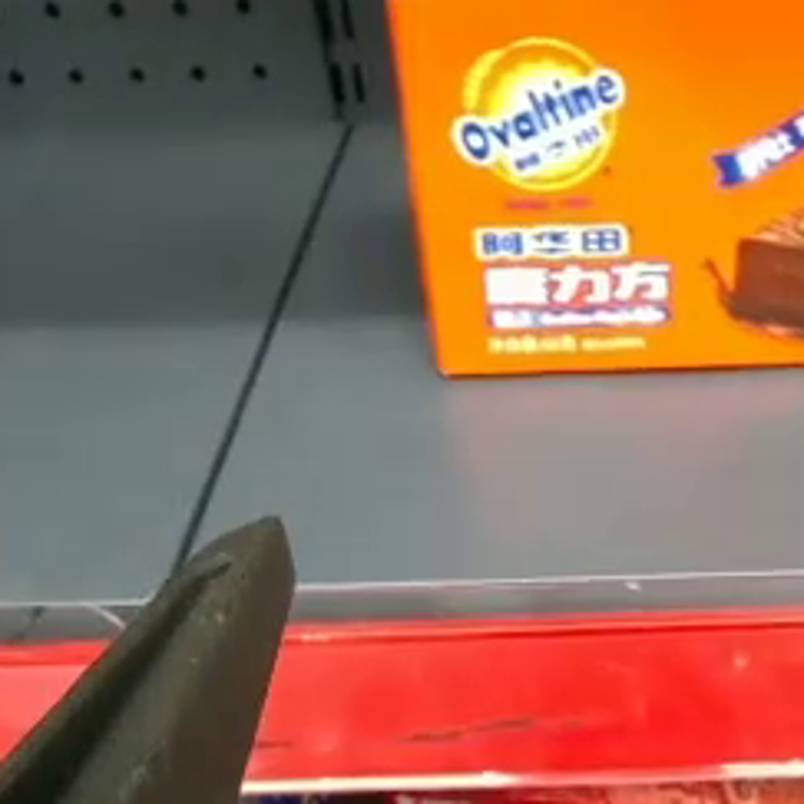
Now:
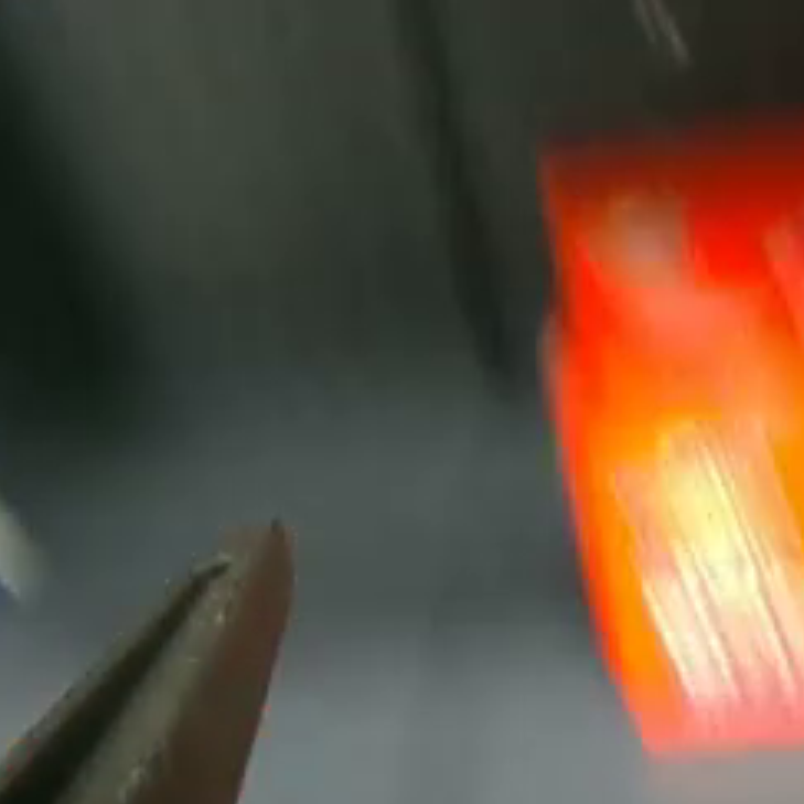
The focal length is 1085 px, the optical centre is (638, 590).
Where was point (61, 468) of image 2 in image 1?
out of view
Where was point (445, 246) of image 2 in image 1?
out of view
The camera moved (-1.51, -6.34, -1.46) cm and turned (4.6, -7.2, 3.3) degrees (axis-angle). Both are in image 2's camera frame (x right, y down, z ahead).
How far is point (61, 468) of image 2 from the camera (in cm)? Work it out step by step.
In image 1: out of view, so can't triangulate
Depth by eye ≈ 48.1 cm
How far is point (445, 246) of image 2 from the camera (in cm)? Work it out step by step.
In image 1: out of view, so can't triangulate
Depth by eye ≈ 45.8 cm
